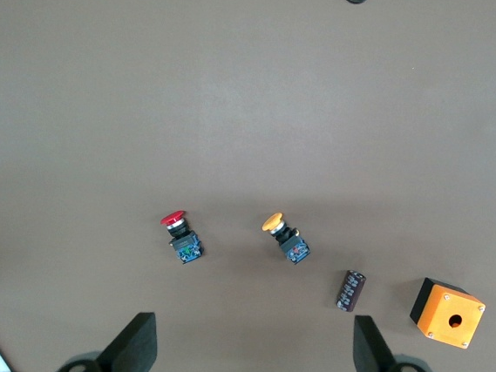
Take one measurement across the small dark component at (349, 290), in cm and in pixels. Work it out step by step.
Actual size ≈ 6.5 cm
Edge pixels: (343, 309), (357, 272)
Apparent size = √((357 − 343)² + (309 − 272)²) = 40 px
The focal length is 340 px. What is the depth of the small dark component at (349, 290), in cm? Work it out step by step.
Depth = focal length × actual size / apparent size = 340 × 6.5 / 40 = 55.2 cm
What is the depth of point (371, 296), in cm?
57.0
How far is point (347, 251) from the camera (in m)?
0.557
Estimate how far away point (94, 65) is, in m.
0.505
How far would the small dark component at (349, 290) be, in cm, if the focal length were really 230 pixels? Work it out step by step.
Depth = focal length × actual size / apparent size = 230 × 6.5 / 40 = 37.4 cm
